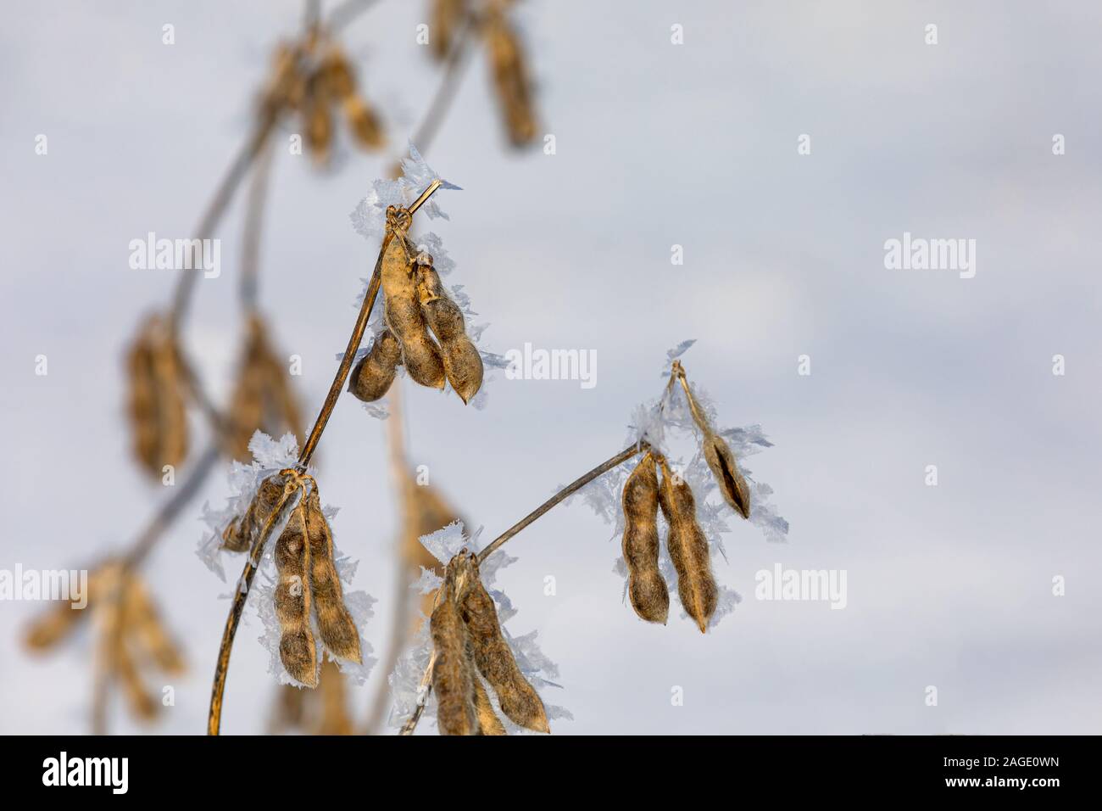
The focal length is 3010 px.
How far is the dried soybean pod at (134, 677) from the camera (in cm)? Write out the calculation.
Edge pixels: (117, 641), (154, 719)
Actual size ~ 3.6 cm
Size in pixels = sqrt((154 - 117)**2 + (719 - 641)**2) = 86 px
Distance from the camera = focal length * actual size / size in pixels = 3010 * 3.6 / 86 = 126.0 cm
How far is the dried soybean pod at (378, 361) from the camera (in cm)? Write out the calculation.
Edge pixels: (397, 340), (355, 397)
Actual size ~ 2.0 cm
Size in pixels = sqrt((397 - 355)**2 + (397 - 340)**2) = 71 px
Distance from the camera = focal length * actual size / size in pixels = 3010 * 2.0 / 71 = 84.8 cm
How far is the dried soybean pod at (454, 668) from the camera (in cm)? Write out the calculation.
Edge pixels: (449, 582), (458, 735)
Actual size ~ 4.1 cm
Size in pixels = sqrt((458 - 449)**2 + (735 - 582)**2) = 153 px
Distance from the camera = focal length * actual size / size in pixels = 3010 * 4.1 / 153 = 80.7 cm
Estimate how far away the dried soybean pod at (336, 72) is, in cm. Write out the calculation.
Edge pixels: (338, 47), (338, 102)
Actual size ~ 2.3 cm
Size in pixels = 102 - 47 = 55 px
Distance from the camera = focal length * actual size / size in pixels = 3010 * 2.3 / 55 = 125.9 cm
